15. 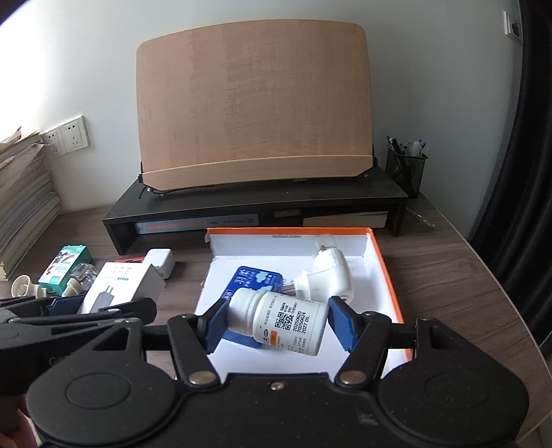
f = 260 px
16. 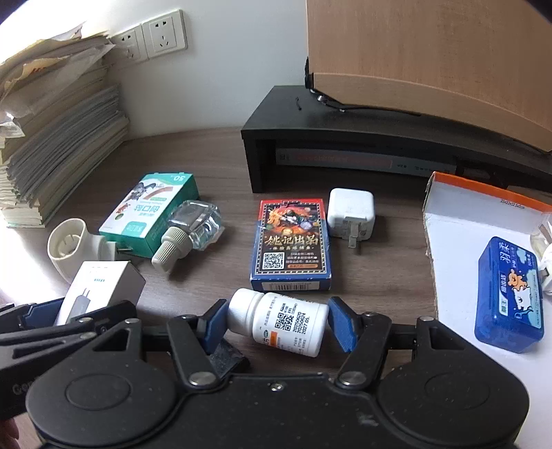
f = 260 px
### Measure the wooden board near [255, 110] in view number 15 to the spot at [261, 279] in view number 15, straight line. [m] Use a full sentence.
distance from the wooden board near [255, 110] in view number 15 to the spot at [261, 279] in view number 15 is roughly 0.258 m

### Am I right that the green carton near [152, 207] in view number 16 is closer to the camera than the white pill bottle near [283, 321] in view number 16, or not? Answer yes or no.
no

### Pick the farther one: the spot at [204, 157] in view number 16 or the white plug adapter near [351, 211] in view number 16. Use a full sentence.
For the spot at [204, 157] in view number 16 versus the white plug adapter near [351, 211] in view number 16, the deeper object is the spot at [204, 157] in view number 16.

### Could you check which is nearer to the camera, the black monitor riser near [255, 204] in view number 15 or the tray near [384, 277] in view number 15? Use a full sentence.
Weighing the black monitor riser near [255, 204] in view number 15 against the tray near [384, 277] in view number 15 for camera distance, the nearer is the tray.

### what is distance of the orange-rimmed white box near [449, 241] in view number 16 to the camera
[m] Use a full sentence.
The camera is separated from the orange-rimmed white box near [449, 241] in view number 16 by 0.208 m.

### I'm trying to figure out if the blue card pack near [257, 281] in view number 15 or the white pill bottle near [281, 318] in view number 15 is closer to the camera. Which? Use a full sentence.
Of the white pill bottle near [281, 318] in view number 15 and the blue card pack near [257, 281] in view number 15, the one nearer the lens is the white pill bottle.

